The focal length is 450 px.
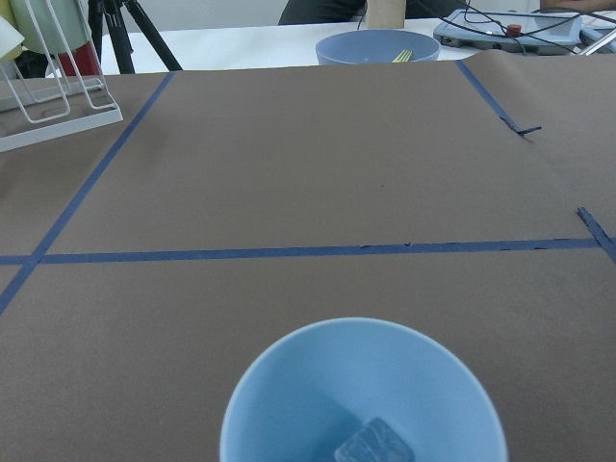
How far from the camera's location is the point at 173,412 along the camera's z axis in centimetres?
22.4

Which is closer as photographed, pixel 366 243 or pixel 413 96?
pixel 366 243

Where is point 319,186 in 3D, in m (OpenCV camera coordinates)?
(0.009, -0.041, 0.383)

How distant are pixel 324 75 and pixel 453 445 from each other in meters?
0.530

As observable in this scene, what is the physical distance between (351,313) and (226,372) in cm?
8.1

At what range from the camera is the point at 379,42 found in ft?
2.555

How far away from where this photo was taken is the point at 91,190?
39.5 cm

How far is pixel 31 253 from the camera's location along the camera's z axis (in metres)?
0.329

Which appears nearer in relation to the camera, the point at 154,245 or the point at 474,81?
the point at 154,245

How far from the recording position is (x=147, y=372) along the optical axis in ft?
0.799

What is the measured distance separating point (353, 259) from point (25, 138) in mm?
380

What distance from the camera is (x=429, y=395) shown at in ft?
0.515

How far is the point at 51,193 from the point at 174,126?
0.493 ft

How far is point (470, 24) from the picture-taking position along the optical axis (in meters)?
1.017

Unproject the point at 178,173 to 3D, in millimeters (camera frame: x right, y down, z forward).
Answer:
(-119, -55, 411)

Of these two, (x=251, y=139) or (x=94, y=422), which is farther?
(x=251, y=139)

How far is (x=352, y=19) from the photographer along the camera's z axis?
4.203 ft

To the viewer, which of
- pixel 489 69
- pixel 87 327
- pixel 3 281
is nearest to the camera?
pixel 87 327

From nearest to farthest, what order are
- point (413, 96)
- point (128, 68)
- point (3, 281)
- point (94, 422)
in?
point (94, 422) → point (3, 281) → point (413, 96) → point (128, 68)

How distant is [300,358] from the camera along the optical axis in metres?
0.155

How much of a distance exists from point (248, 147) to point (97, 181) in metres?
0.143

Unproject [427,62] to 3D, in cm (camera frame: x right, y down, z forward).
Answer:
(16.5, -23.7, 61.7)

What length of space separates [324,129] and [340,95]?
9.1cm
